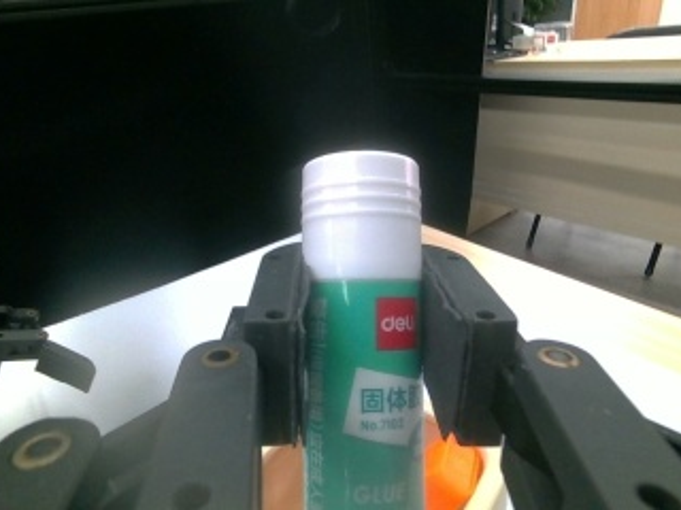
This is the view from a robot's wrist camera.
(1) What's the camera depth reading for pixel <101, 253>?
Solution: 98.5 cm
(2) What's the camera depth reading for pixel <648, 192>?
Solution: 131.6 cm
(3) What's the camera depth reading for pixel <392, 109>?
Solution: 129.1 cm
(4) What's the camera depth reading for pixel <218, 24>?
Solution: 99.8 cm
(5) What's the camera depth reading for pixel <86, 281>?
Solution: 98.4 cm
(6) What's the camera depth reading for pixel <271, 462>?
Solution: 17.5 cm
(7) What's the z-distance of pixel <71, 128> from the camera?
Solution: 89.9 cm
